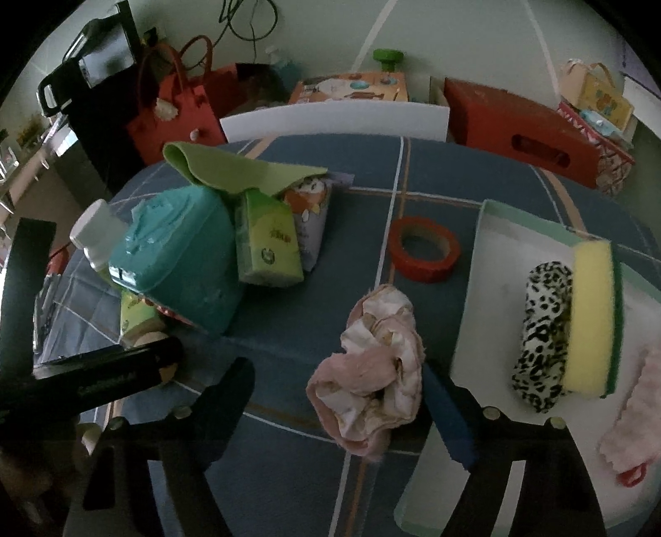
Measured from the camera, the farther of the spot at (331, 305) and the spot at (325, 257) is the spot at (325, 257).
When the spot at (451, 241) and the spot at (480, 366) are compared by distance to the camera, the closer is the spot at (480, 366).
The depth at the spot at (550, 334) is 9.8cm.
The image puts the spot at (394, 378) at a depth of 10.6cm.
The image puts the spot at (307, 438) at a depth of 12.4cm.
